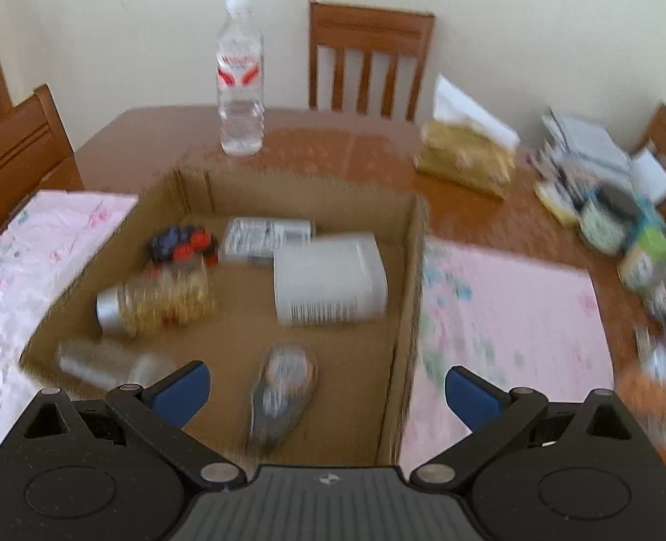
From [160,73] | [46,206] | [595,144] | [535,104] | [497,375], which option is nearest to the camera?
[497,375]

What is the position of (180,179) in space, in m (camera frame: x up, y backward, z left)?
(0.094, -0.344, 0.156)

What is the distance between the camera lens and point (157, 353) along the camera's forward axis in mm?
262

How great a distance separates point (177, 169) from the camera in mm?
337

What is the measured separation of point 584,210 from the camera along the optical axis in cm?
40.9

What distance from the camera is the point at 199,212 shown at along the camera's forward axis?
373 millimetres

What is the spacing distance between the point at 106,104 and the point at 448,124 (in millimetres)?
1507

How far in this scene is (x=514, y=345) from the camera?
297mm

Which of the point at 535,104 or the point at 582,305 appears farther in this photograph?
the point at 535,104

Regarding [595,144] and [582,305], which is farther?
[595,144]

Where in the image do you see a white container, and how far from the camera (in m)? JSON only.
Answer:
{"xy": [329, 279], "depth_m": 0.268}

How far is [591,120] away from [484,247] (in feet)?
3.804

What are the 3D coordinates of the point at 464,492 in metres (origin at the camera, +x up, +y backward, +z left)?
(-0.039, -0.053, -0.024)

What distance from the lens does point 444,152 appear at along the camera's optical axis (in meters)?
0.445

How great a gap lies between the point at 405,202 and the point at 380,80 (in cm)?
94.1

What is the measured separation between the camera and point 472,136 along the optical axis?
43.8 centimetres

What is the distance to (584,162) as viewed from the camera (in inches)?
33.30

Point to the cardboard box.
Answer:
[410, 260]

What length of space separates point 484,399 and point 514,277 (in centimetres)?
29.4
